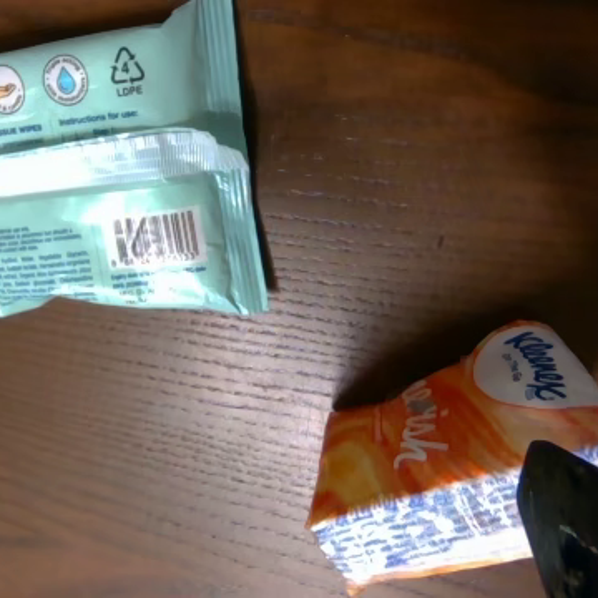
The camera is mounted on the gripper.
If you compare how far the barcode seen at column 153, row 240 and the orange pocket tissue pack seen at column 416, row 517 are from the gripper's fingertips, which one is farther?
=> barcode
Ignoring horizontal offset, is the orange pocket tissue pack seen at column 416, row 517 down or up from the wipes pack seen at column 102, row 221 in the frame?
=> down
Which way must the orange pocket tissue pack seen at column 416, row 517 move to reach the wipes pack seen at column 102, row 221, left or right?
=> left
